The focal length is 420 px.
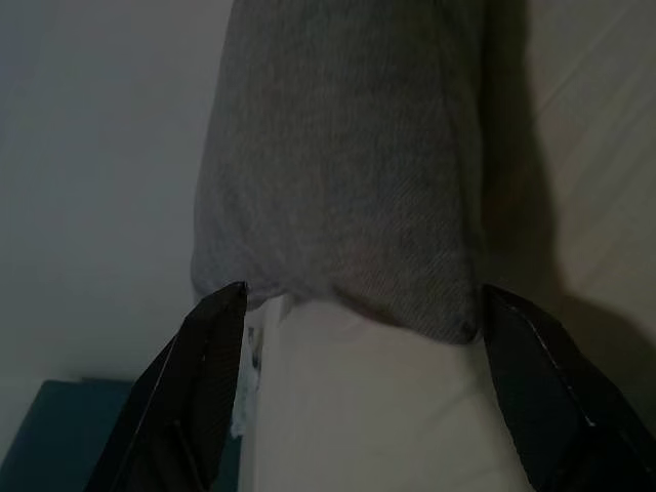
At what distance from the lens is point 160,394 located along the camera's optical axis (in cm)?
7.2

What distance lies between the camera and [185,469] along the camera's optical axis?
2.86 inches

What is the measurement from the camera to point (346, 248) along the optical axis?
0.106 metres

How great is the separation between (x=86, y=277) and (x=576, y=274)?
37.31 inches

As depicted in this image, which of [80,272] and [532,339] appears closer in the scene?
[532,339]

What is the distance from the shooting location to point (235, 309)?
103mm

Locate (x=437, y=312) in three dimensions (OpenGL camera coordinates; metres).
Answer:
(0.025, -0.016, -0.097)

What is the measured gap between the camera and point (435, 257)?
0.317ft

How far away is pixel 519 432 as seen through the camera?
8.6 cm

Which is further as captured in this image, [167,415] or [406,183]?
[406,183]

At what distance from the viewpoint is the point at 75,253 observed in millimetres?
844

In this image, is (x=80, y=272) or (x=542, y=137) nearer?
(x=542, y=137)

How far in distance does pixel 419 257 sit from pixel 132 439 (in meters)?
0.067

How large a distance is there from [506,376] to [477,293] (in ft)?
0.062

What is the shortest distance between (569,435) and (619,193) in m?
0.056

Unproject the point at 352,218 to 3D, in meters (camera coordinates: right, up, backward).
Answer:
(0.006, 0.006, -0.102)

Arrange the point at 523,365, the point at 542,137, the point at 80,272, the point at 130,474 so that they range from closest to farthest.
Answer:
the point at 130,474 < the point at 523,365 < the point at 542,137 < the point at 80,272

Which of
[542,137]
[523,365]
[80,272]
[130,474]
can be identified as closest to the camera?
[130,474]

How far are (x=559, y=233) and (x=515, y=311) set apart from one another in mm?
31

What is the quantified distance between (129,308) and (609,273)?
0.936 metres

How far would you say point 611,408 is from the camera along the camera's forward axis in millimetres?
69

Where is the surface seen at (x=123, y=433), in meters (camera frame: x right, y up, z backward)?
(-0.032, -0.030, -0.066)

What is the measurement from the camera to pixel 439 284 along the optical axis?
0.316 feet
